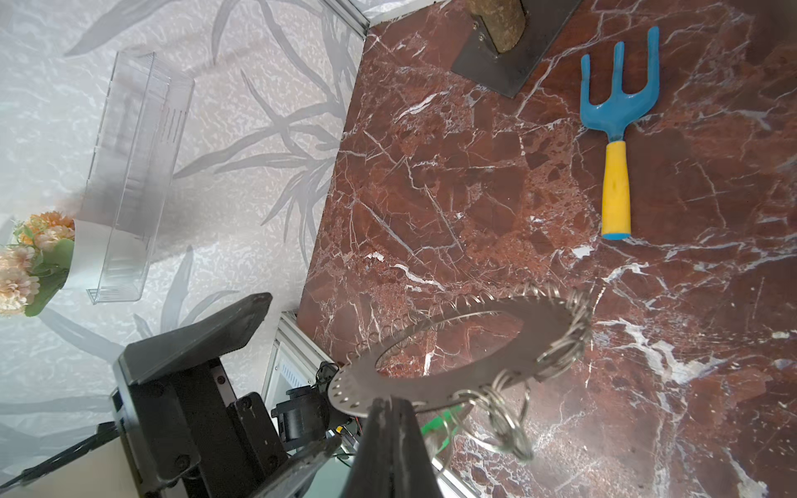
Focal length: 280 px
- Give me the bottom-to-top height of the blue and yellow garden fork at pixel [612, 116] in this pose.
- 0.023 m
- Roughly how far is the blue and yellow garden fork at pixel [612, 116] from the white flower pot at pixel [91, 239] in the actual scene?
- 0.704 m
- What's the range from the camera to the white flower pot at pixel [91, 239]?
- 0.402 m
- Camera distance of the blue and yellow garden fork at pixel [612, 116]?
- 0.325 m
